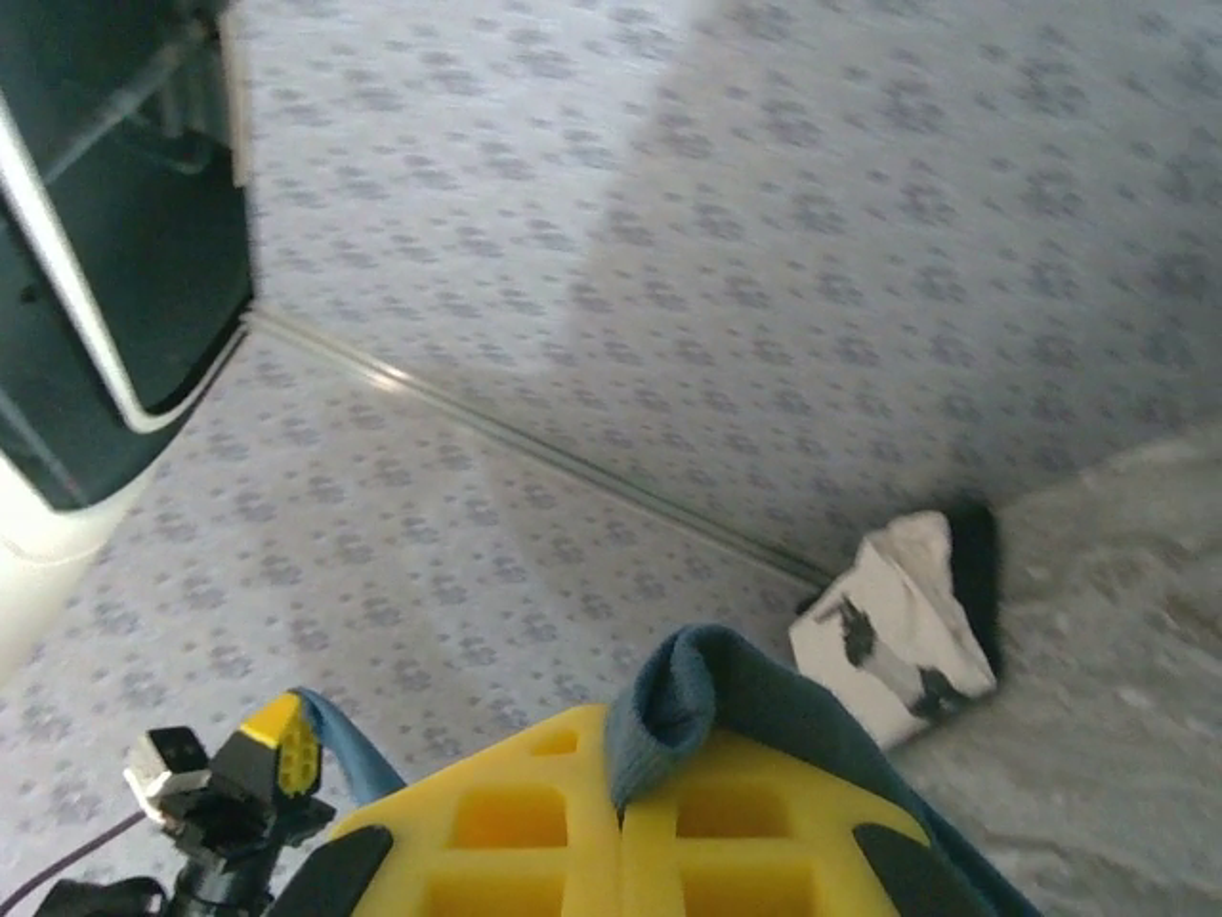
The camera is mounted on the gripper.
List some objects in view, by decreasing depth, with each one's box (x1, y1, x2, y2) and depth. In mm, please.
metal rod: [246, 306, 832, 590], 1005 mm
black and white cloth: [790, 504, 1001, 747], 832 mm

